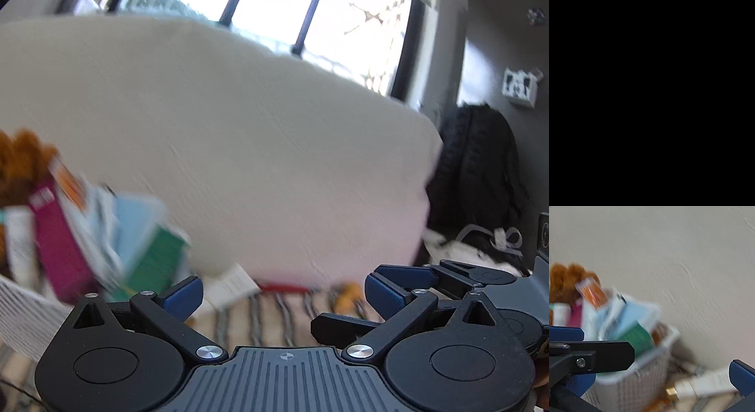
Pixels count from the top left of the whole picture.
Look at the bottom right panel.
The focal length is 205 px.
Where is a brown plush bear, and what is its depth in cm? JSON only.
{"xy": [561, 287], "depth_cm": 43.1}
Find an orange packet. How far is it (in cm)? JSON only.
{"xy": [592, 294], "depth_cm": 37.1}
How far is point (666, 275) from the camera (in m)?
0.518
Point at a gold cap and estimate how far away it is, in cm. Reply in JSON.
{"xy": [672, 393], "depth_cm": 41.1}
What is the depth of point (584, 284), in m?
0.388
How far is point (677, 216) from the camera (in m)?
0.499
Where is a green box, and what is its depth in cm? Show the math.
Location: (639, 338)
Opposite edges: (627, 330), (646, 350)
Apparent size = √((646 − 627)² + (350 − 330)²) = 28 px
Physical size ≈ 4.4 cm
Depth = focal length × physical size / apparent size = 205 × 4.4 / 28 = 32.2 cm
